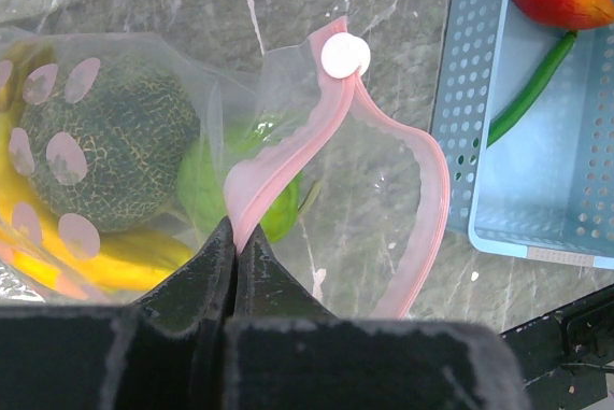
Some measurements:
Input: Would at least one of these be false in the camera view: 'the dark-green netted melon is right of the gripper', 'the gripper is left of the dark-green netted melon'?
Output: yes
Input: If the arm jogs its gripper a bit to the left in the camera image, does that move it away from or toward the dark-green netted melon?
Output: toward
